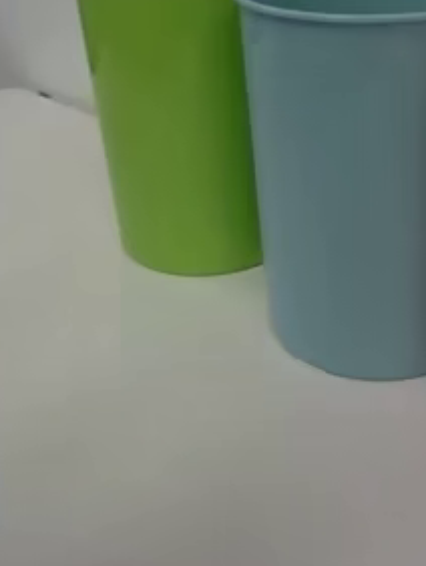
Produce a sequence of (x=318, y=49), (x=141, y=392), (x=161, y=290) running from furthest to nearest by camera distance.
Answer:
(x=161, y=290), (x=141, y=392), (x=318, y=49)

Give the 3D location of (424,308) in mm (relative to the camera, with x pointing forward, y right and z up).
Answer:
(450, 122, -14)

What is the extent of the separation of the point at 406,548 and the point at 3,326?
1.057 ft

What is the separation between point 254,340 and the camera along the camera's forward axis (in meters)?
0.528

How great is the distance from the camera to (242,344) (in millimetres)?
525

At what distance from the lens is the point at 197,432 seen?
1.497ft

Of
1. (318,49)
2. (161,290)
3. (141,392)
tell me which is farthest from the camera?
(161,290)

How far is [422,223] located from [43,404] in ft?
0.819

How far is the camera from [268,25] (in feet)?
1.293

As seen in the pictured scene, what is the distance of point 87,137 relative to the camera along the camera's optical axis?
0.877 meters

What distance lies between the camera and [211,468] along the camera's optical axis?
432mm

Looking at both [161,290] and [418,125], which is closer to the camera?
[418,125]

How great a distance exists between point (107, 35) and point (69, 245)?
0.202m

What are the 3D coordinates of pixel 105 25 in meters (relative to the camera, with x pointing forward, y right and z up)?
(0.517, -0.070, 0.170)

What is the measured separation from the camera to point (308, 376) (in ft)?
1.604

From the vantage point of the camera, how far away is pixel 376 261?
0.434 metres

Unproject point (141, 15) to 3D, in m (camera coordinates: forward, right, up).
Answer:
(0.498, -0.045, 0.171)

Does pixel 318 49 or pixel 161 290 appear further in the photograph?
pixel 161 290

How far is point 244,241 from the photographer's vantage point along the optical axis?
59.2cm

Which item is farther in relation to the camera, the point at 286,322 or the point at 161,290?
the point at 161,290

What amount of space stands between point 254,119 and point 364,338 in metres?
0.144

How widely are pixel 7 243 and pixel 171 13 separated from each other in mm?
272

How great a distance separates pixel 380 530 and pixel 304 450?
6.7 centimetres
